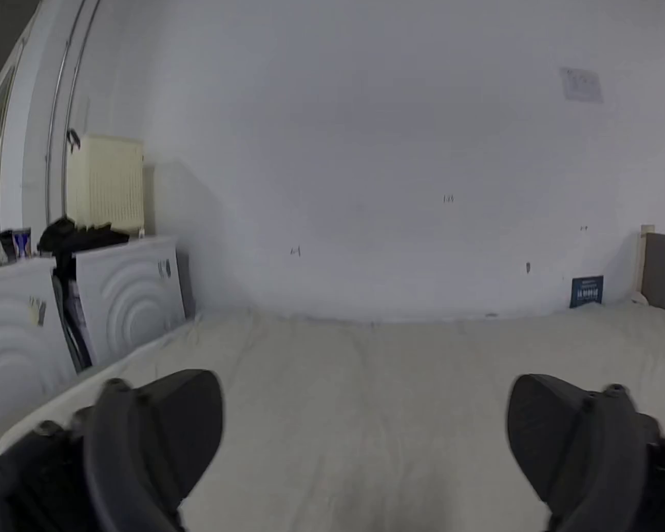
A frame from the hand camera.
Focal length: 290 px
Prompt: does the camera sit more than 500 millimeters from the spot at <294, 5>
Response: Yes.

Prompt: Please estimate how far the spot at <230, 228> lies from the spot at <174, 228>.
Response: Around 369 millimeters, point to point.

Prompt: How far would I have to move to get from the spot at <294, 5> to the spot at <249, 92> in a straight line?
Response: 498 millimeters or so.

Prompt: Please give distance of the spot at <405, 50> from the spot at <338, 382>.
Response: Just about 1225 millimeters.

Prompt: I want the one farther from the camera, the spot at <591, 247> or the spot at <338, 382>.
Response: The spot at <591, 247>, it's more distant.

Prompt: What's the z-distance of the spot at <405, 50> from the camera?
Response: Depth: 944 millimeters.

